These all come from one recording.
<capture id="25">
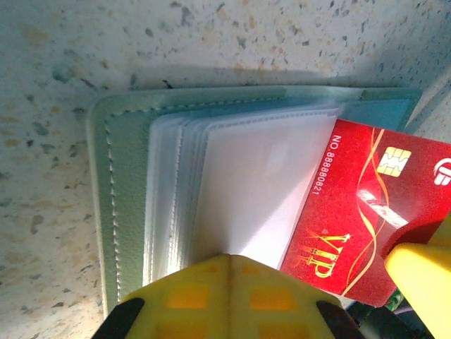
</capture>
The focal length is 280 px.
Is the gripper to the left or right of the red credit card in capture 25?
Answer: left
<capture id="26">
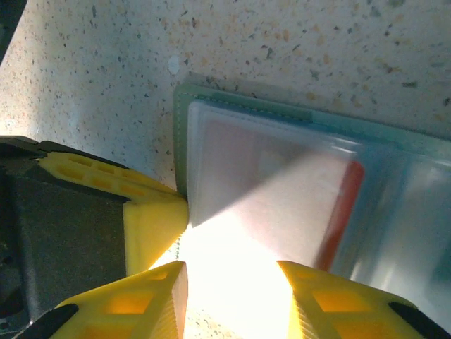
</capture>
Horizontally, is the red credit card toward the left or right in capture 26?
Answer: right
